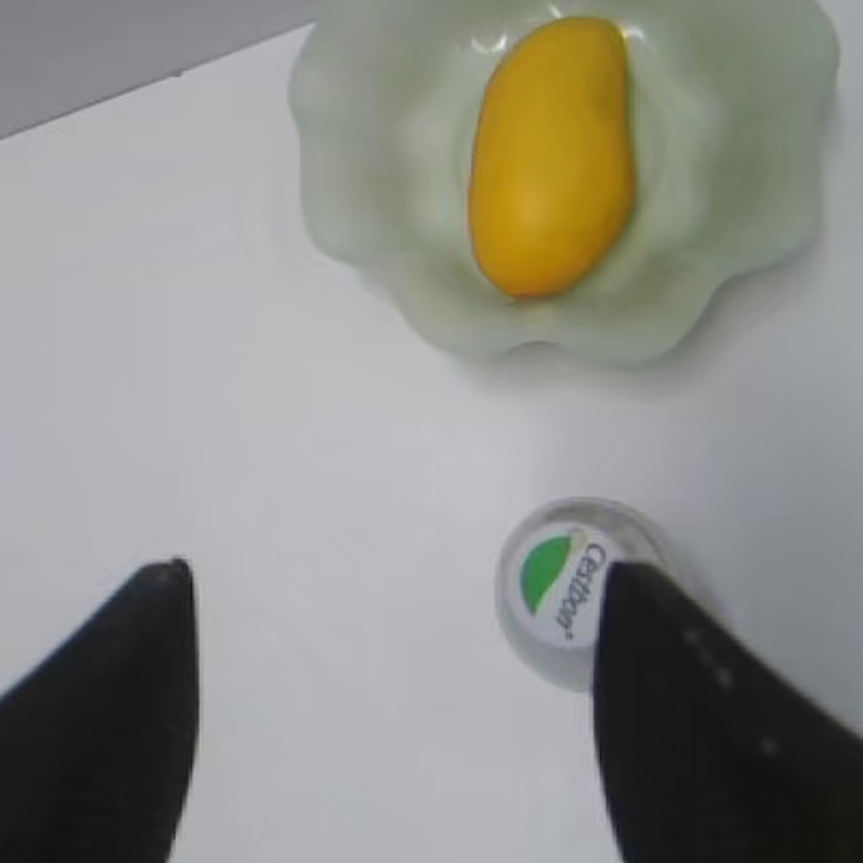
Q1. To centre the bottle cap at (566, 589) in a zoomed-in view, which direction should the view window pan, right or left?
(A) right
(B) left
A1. A

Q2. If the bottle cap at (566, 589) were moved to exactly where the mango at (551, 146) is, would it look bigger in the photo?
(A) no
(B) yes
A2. A

